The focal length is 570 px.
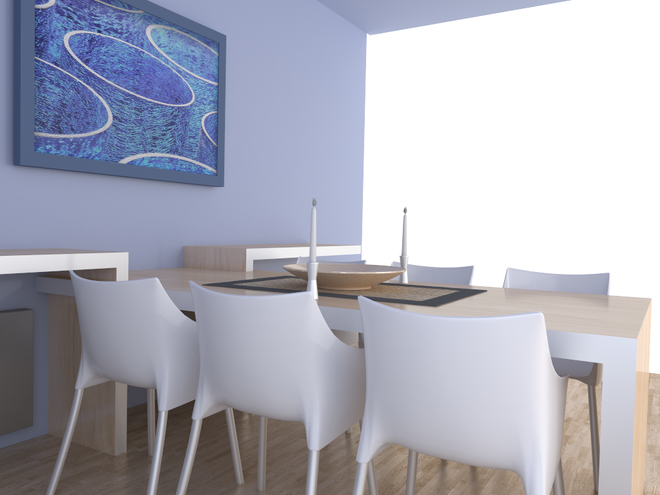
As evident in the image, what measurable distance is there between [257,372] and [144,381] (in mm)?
526

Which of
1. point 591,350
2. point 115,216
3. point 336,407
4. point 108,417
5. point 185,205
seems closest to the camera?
point 591,350

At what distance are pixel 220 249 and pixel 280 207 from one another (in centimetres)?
100

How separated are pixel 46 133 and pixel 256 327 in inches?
61.2

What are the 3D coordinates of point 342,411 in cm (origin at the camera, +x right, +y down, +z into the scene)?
(4, 47, 163)

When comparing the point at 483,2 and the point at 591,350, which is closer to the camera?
the point at 591,350

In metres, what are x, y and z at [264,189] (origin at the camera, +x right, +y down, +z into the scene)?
(-0.45, -0.39, 3.90)

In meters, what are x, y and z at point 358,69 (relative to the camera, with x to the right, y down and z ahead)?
(0.25, -1.55, 4.97)

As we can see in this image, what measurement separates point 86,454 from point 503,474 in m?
1.70

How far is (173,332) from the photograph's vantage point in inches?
72.7

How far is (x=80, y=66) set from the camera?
2.59 m

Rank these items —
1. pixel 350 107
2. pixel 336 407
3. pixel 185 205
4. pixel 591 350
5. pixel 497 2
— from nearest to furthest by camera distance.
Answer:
pixel 591 350 < pixel 336 407 < pixel 185 205 < pixel 497 2 < pixel 350 107

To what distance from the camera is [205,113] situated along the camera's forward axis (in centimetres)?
329

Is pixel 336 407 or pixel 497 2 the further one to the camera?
pixel 497 2

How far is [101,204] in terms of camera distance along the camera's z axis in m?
2.80

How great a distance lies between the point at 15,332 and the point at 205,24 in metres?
2.02

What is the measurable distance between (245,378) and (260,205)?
2381mm

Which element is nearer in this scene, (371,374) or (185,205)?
(371,374)

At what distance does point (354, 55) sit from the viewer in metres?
4.91

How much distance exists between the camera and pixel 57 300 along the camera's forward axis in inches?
100

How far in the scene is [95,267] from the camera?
2.25m

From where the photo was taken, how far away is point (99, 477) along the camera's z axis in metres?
2.16

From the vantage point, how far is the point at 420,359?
129cm
